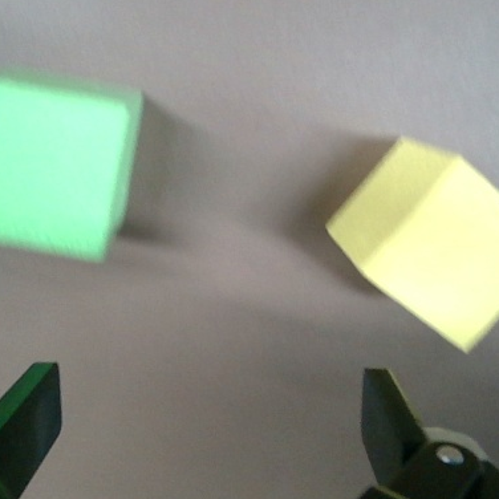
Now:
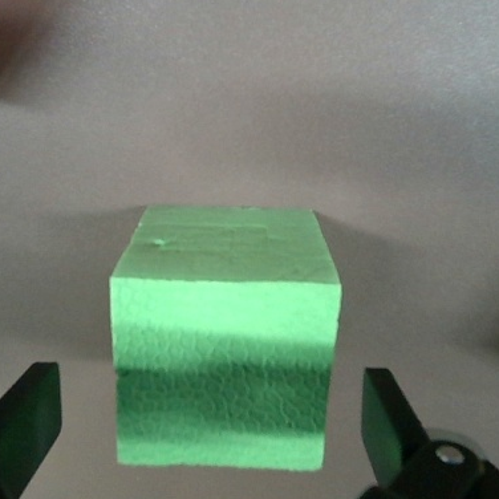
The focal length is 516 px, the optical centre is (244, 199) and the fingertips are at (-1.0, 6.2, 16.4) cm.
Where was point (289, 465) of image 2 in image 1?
[77, 252]
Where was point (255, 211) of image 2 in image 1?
[93, 80]
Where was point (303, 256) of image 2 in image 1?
[111, 94]
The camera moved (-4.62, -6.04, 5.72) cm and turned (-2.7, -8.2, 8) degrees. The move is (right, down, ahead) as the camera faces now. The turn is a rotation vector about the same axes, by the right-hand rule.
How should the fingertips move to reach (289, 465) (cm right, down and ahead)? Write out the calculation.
Same point in image 1: (77, 252)
Lens distortion: small
Corrected for the turn = (77, 252) rotated by (2.7, 8.2, -8) degrees = (163, 243)
Parallax in y = 243 - 465 = -222 px
Pixels from centre = 243 - 199 = 44 px
Depth = (focal length * move down - pixels from centre * move ahead) / parallax = (516 * (-6.04) - 44 * 5.72) / (-222) = (-3116.64 - 251.68) / (-222) = -3368.32 / (-222) = 15.2 cm
Right of the camera = (x - centre x) * depth / focal length = (289 - 244) * 15.2 / 516 = 1.3 cm
Down from the camera = (y - centre y) * depth / focal length = (465 - 199) * 15.2 / 516 = 7.8 cm
From the fingertips = (right, down, depth) - fingertips = (1.3, 7.8, 15.2) - (-1.0, 6.2, 16.4) = (2.3, 1.6, -1.2) cm
If I closed now, would that point be between the fingertips? maybe
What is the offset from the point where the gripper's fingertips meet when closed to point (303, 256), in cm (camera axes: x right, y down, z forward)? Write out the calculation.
Same point in image 1: (111, 94)
Lens distortion: small
Corrected for the turn = (111, 94) rotated by (2.7, 8.2, -8) degrees = (172, 86)
Parallax in y = 86 - 256 = -170 px
Pixels from centre = 86 - 199 = -113 px
Depth = (focal length * move down - pixels from centre * move ahead) / parallax = (516 * (-6.04) - (-113) * 5.72) / (-170) = (-3116.64 - (-646.36)) / (-170) = -2470.28 / (-170) = 14.5 cm
Right of the camera = (x - centre x) * depth / focal length = (303 - 244) * 14.5 / 516 = 1.7 cm
Down from the camera = (y - centre y) * depth / focal length = (256 - 199) * 14.5 / 516 = 1.6 cm
From the fingertips = (right, down, depth) - fingertips = (1.7, 1.6, 14.5) - (-1.0, 6.2, 16.4) = (2.7, -4.6, -1.9) cm
If I closed now, would that point be between the fingertips? no
